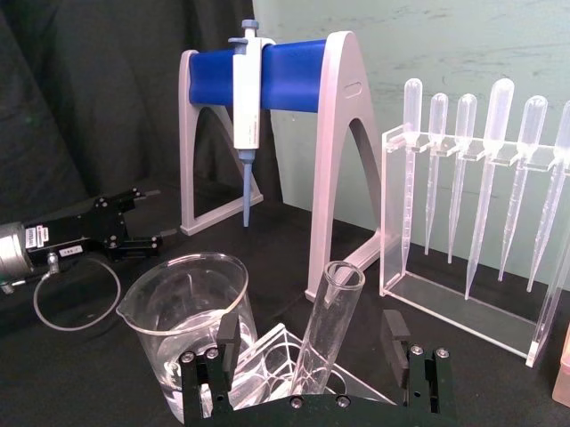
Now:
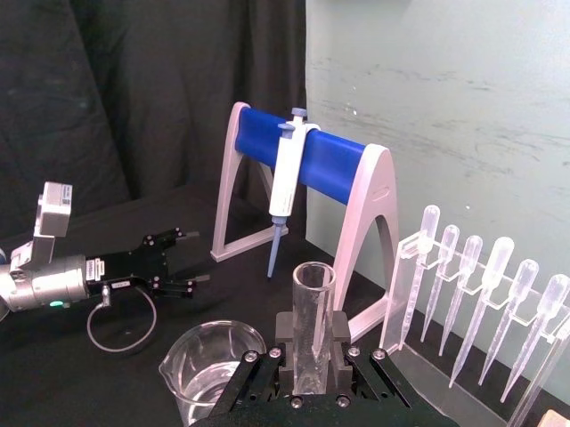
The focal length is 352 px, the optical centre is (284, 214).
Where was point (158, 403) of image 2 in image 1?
[131, 379]
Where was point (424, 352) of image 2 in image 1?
[430, 278]
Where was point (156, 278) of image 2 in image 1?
[112, 237]
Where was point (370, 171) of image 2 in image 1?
[336, 58]
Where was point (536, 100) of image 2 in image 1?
[495, 13]
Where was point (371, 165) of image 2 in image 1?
[337, 51]
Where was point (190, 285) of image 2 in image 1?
[154, 240]
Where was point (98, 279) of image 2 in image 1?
[41, 246]
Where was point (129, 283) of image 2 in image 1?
[81, 248]
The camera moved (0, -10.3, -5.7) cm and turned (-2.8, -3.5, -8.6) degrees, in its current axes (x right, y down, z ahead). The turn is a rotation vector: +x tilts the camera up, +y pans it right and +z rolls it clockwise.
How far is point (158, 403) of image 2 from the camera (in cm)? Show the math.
In image 1: (131, 379)
Lens distortion: small
Corrected for the turn = (131, 379) rotated by (2.8, 3.5, 8.6) degrees = (138, 333)
Shift in y = 333 - 403 = -70 px
Pixels from centre = 333 - 214 = 119 px
Depth = (focal length * move down - pixels from centre * move ahead) / shift = (352 * (-10.3) - 119 * (-5.7)) / (-70) = (-3625.6 - (-678.3)) / (-70) = -2947.3 / (-70) = 42.1 cm
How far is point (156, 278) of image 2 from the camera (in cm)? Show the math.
In image 1: (112, 237)
Lens distortion: small
Corrected for the turn = (112, 237) rotated by (2.8, 3.5, 8.6) degrees = (138, 196)
Shift in y = 196 - 278 = -82 px
Pixels from centre = 196 - 214 = -18 px
Depth = (focal length * move down - pixels from centre * move ahead) / shift = (352 * (-10.3) - (-18) * (-5.7)) / (-82) = (-3625.6 - 102.6) / (-82) = -3728.2 / (-82) = 45.5 cm
